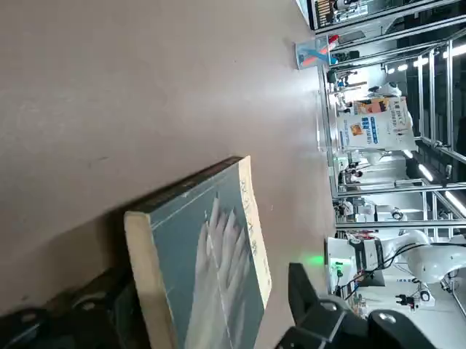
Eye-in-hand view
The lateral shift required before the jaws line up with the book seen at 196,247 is 14 mm left.
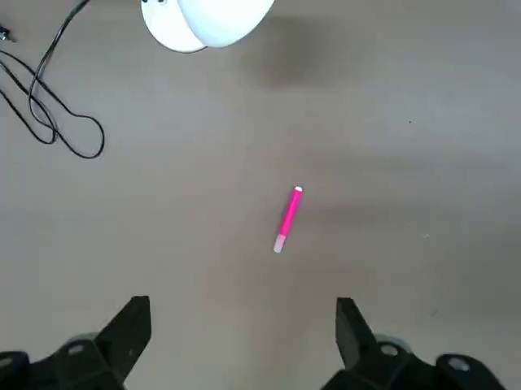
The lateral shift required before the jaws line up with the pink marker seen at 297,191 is 67 mm right.
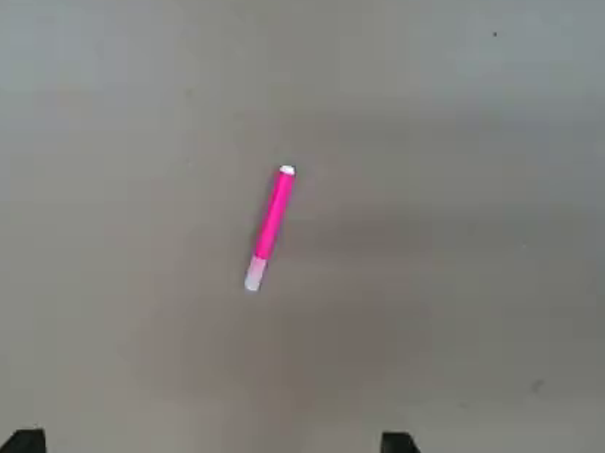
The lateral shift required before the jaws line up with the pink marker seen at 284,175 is 38 mm right.
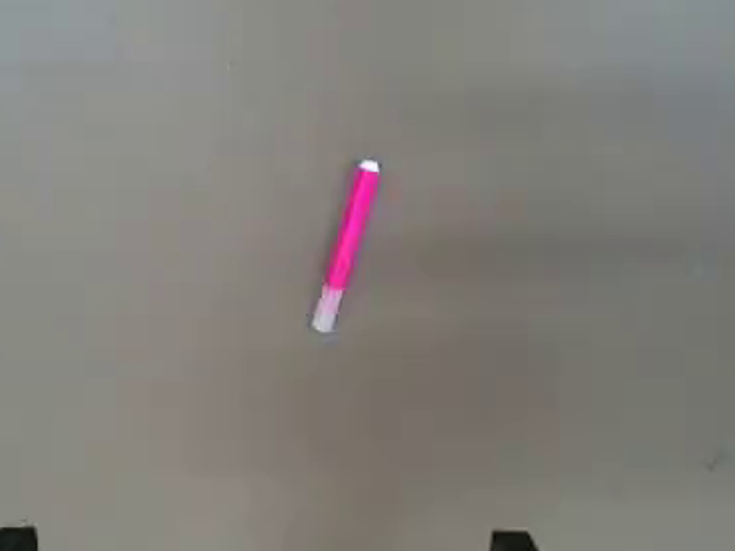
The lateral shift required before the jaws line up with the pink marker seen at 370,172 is 45 mm right.
